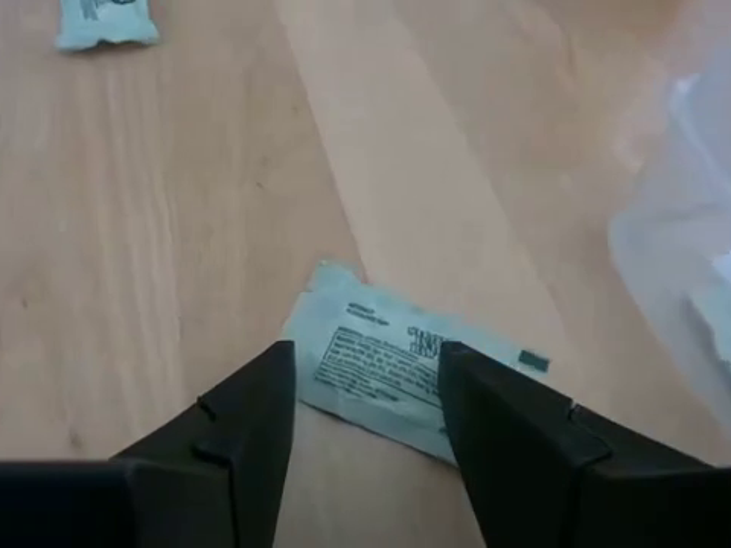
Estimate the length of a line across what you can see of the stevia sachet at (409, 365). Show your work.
Real span ≈ 3.4 cm
Opposite edges: (379, 435), (433, 312)
Apparent span = √((433 − 379)² + (435 − 312)²) = 134 px
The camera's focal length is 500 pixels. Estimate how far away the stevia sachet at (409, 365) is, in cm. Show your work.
Depth = focal length × real span / apparent span = 500 × 3.4 / 134 = 12.7 cm
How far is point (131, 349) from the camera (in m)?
0.118
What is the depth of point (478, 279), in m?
0.136
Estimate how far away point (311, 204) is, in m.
0.144
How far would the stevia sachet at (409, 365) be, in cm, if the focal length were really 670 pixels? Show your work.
Depth = focal length × real span / apparent span = 670 × 3.4 / 134 = 17.0 cm
